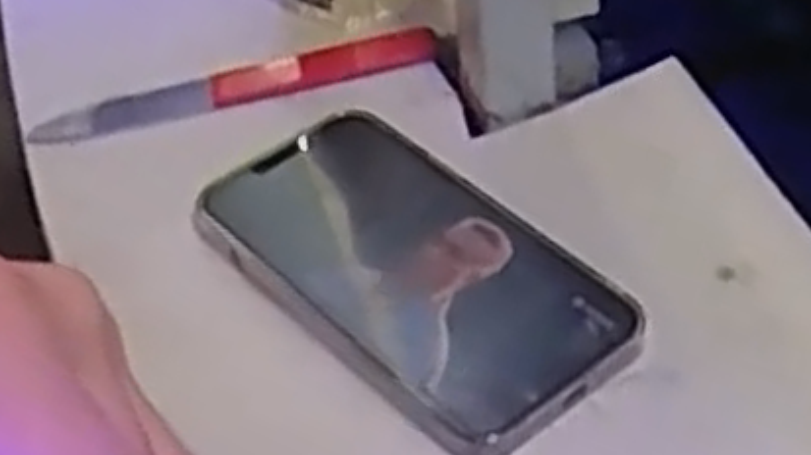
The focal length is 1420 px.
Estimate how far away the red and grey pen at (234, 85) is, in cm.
59.6
